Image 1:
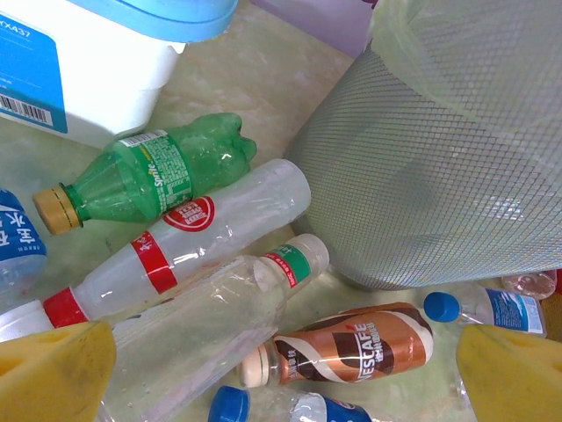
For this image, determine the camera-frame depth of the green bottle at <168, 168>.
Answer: 9.4 inches
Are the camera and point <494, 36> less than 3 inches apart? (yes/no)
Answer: no
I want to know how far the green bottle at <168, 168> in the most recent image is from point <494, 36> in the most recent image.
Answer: 8.0 inches
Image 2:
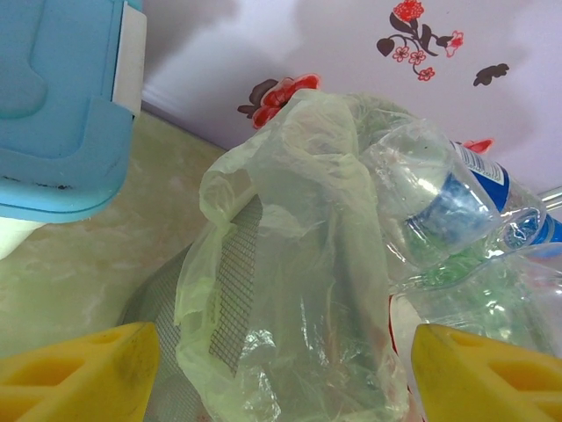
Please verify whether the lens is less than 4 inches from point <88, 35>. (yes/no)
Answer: no
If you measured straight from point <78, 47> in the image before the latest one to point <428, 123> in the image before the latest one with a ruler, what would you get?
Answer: 7.8 inches
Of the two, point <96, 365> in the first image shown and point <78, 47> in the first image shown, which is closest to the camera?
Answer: point <96, 365> in the first image shown
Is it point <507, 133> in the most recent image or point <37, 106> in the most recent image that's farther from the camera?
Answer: point <507, 133> in the most recent image
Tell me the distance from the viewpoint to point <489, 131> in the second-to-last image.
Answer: 7.0 inches
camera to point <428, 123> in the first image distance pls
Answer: 8.1 inches
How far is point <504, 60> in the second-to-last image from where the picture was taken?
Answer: 6.3 inches
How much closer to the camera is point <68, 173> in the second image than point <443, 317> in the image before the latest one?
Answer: 7.4 inches
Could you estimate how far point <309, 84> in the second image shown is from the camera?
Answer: 17.7 inches
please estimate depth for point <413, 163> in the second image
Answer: 6.8 inches
